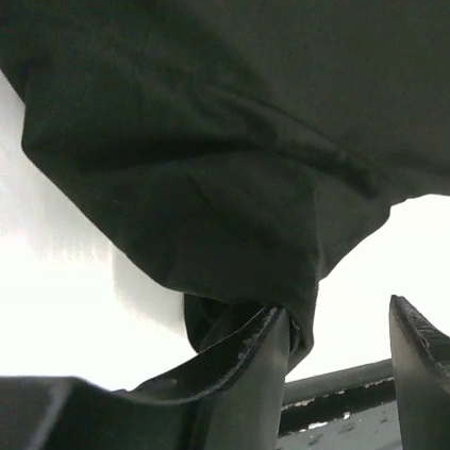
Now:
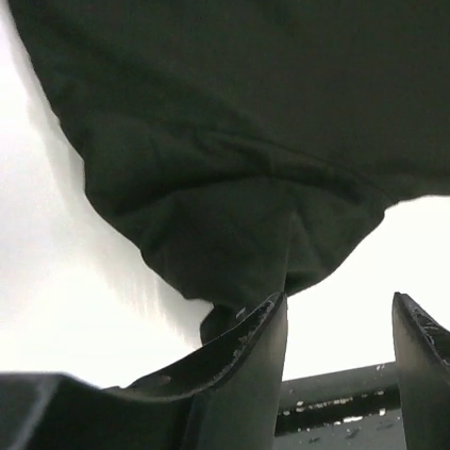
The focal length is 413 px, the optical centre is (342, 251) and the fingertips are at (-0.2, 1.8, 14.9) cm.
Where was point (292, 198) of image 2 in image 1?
[300, 182]
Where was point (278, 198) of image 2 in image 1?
[285, 181]
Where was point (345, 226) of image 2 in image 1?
[350, 220]
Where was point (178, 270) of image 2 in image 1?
[156, 253]
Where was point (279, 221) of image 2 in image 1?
[287, 213]
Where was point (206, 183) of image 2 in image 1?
[200, 152]
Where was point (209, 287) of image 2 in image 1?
[197, 278]
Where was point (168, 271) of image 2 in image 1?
[141, 252]
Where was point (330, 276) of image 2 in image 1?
[327, 276]
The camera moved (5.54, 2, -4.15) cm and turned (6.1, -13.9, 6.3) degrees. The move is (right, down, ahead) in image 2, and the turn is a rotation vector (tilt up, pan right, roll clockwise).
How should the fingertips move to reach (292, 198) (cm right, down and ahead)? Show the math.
Same point in image 1: (300, 182)
Lens distortion: small
Corrected for the turn = (300, 182) rotated by (-6.1, 13.9, -6.3) degrees = (396, 226)
Disparity in x = 396 - 292 = 104 px
Pixels from centre = 396 - 342 = 54 px
Depth = (focal length · move right - pixels from centre · move ahead) / disparity = (413 · 5.54 - 54 · (-4.15)) / 104 = (2288.02 - (-224.1)) / 104 = 2512.12 / 104 = 24.2 cm
Right of the camera = (x - centre x) · depth / focal length = (292 - 342) · 24.2 / 413 = -2.9 cm
Down from the camera = (y - centre y) · depth / focal length = (198 - 251) · 24.2 / 413 = -3.1 cm
Offset = (right, down, depth) - fingertips = (-2.9, -3.1, 24.2) - (-0.2, 1.8, 14.9) = (-2.7, -4.9, 9.3) cm
If I closed now, would that point be between the fingertips? no
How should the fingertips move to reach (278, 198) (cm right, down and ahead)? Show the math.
Same point in image 1: (285, 181)
Lens distortion: small
Corrected for the turn = (285, 181) rotated by (-6.1, 13.9, -6.3) degrees = (381, 227)
Disparity in x = 381 - 278 = 103 px
Pixels from centre = 381 - 342 = 39 px
Depth = (focal length · move right - pixels from centre · move ahead) / disparity = (413 · 5.54 - 39 · (-4.15)) / 103 = (2288.02 - (-161.85)) / 103 = 2449.87 / 103 = 23.8 cm
Right of the camera = (x - centre x) · depth / focal length = (278 - 342) · 23.8 / 413 = -3.7 cm
Down from the camera = (y - centre y) · depth / focal length = (198 - 251) · 23.8 / 413 = -3.1 cm
Offset = (right, down, depth) - fingertips = (-3.7, -3.1, 23.8) - (-0.2, 1.8, 14.9) = (-3.5, -4.9, 8.9) cm
If I closed now, would that point be between the fingertips? no
